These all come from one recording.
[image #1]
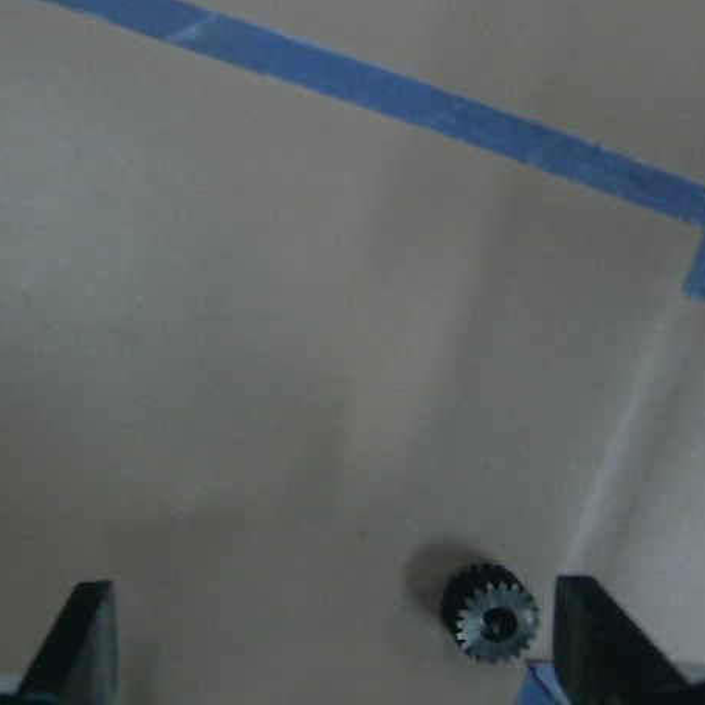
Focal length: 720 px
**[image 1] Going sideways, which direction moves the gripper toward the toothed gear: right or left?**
Right

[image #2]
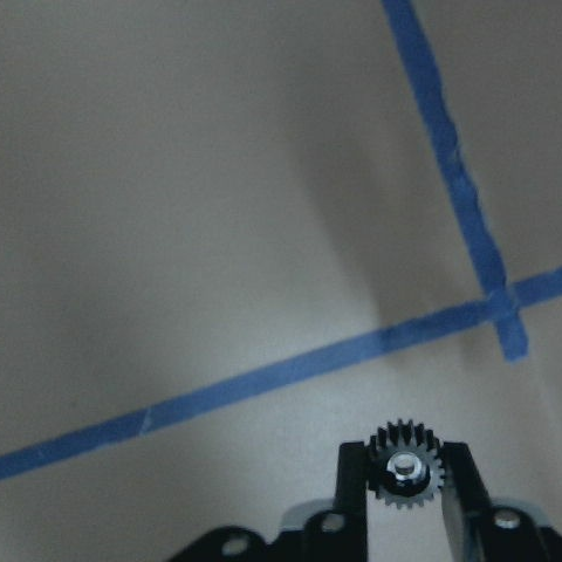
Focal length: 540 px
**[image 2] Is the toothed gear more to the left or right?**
Right

